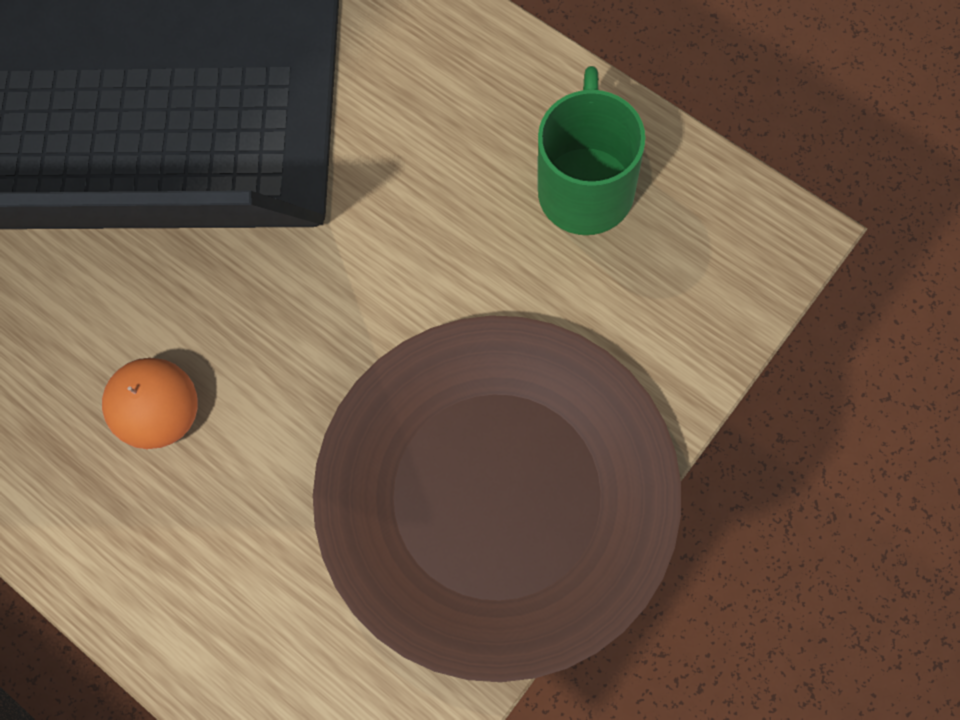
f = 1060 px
<question>what's the real distance the laptop near (165, 113) to the plate near (497, 498)
Roughly is fine.</question>
<answer>Roughly 40 cm.</answer>
<question>Is the mug near (589, 152) out past 40 cm from the camera?</question>
<answer>Yes.</answer>
<question>Give the depth of the plate near (497, 498) relative to the camera. Roughly is fine.</question>
<answer>Roughly 73 cm.</answer>
<question>Depth estimate for the spot at (610, 658), please. Roughly is fine.</question>
<answer>Roughly 137 cm.</answer>
<question>How far from the camera would you say the spot at (160, 153) is? Roughly is fine.</question>
<answer>Roughly 82 cm.</answer>
